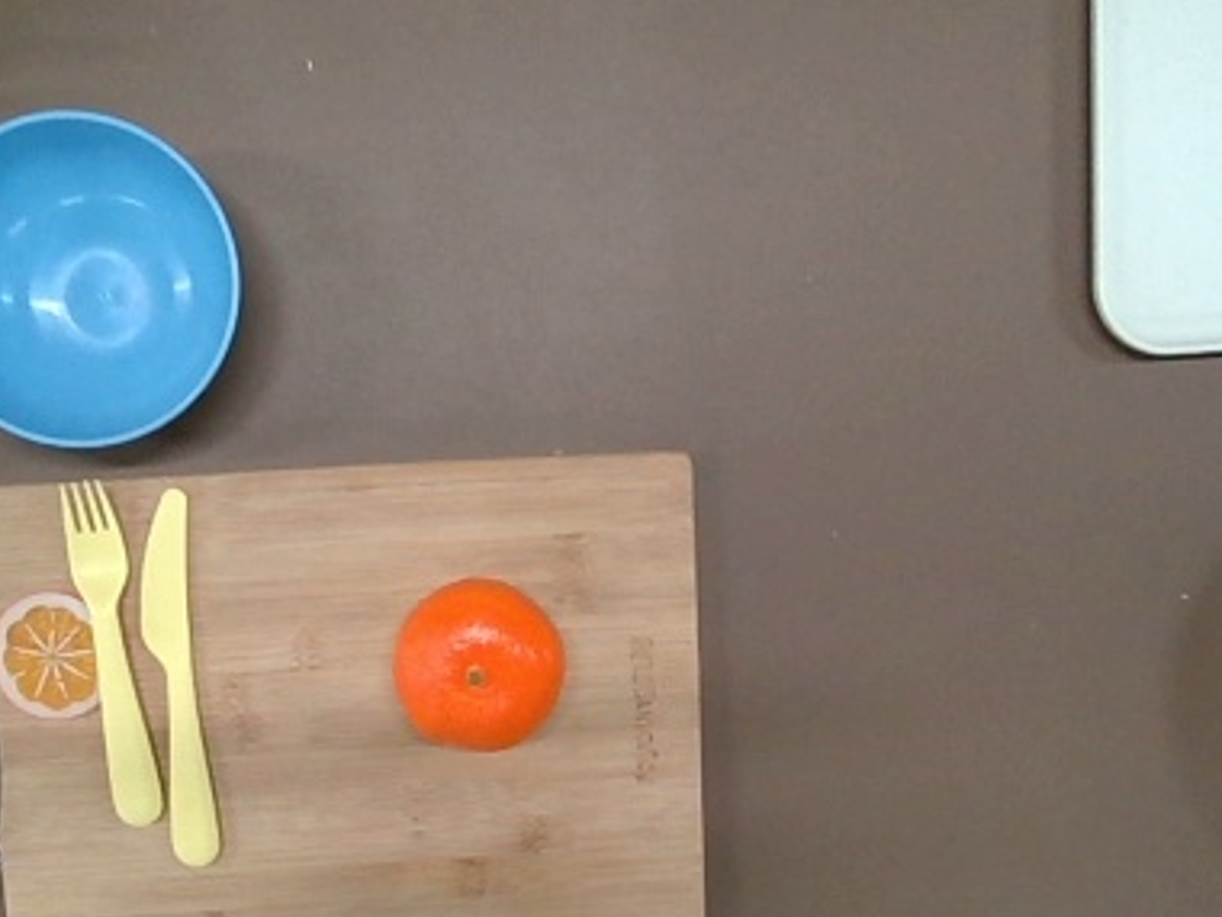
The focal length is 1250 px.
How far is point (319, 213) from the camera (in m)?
0.559
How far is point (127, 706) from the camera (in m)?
0.564
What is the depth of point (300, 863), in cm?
58.3
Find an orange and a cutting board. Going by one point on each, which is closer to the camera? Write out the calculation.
Orange: at (477, 648), depth ≈ 51.6 cm
Cutting board: at (384, 854), depth ≈ 58.3 cm
Depths: 51.6 < 58.3
Answer: orange
